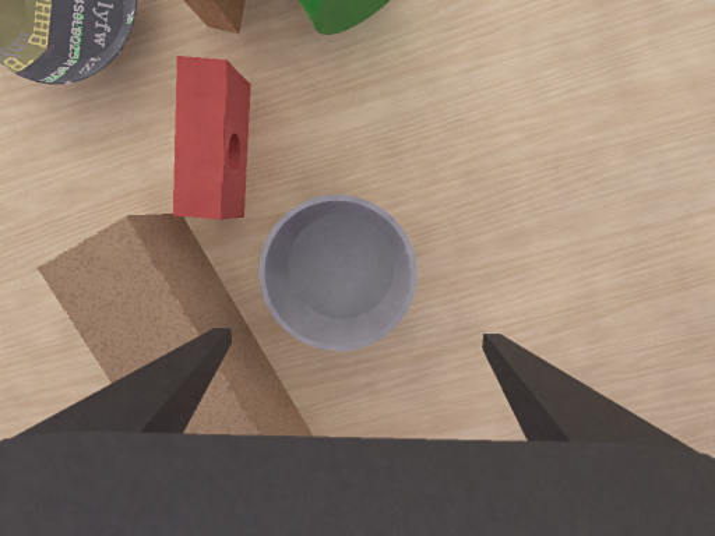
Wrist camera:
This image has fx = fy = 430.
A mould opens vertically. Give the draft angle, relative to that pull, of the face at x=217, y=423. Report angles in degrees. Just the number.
90

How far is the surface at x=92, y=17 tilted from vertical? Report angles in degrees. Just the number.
90

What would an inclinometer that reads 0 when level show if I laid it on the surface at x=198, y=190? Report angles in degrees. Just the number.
0

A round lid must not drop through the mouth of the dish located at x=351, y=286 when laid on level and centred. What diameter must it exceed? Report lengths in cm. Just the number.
7.3

